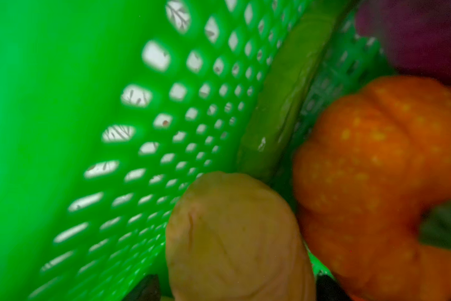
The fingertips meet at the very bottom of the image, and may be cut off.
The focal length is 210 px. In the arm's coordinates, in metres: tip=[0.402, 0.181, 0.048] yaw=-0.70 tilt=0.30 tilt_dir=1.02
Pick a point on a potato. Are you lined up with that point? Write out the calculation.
Potato: at (241, 276)
Spot straight below the gripper: (235, 287)
Error right in the picture ≈ 0.002 m
Error up in the picture ≈ 0.020 m
Picture right, in the arm's axes = (cos(yaw), sin(yaw)) = (cos(-0.70), sin(-0.70)) = (0.765, -0.644)
Picture up, in the arm's axes = (-sin(yaw), cos(yaw)) = (0.644, 0.765)
Move = error right × picture right + error up × picture up = 0.002 × (0.765, -0.644) + 0.020 × (0.644, 0.765) = (0.014, 0.014) m
New position = tip + move = (0.402, 0.181) + (0.014, 0.014) = (0.416, 0.195) m
Distance to move = √(0.014² + 0.014²) = 0.01980 m
Lined up (within 0.02 m)? 0.01980 < 0.02, so yes
